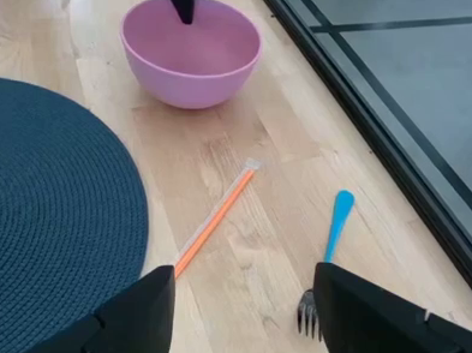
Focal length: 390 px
- Fingertips to the thin orange straw: how far in mm?
- about 232 millimetres
- Is the blue handle within a radius of 570 millimetres around the gripper fingertips? True or false?
- true
